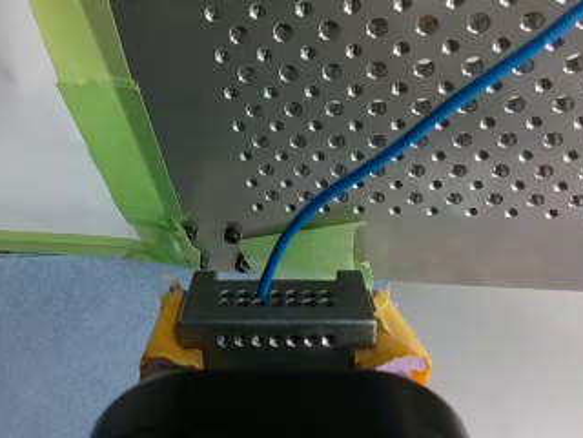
true distance the spot at (543, 166) to the spot at (24, 115) - 28 cm
measured depth of the perforated table at (516, 183) - 30 cm
greater camera distance (the spot at (153, 20), the spot at (252, 243)) - the spot at (252, 243)
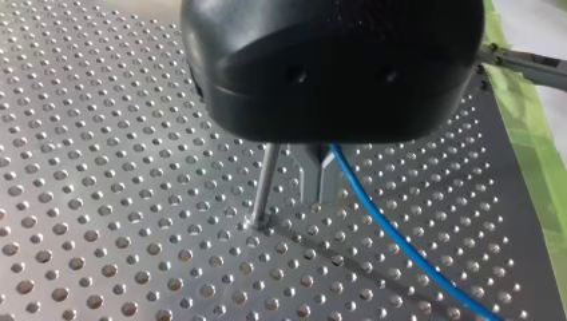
true distance the perforated table at (100, 201) to the spot at (486, 266) - 28 cm
measured depth of the perforated table at (100, 201) - 28 cm
greater camera distance (the spot at (486, 266), the upright post at (265, 181)) - the spot at (486, 266)
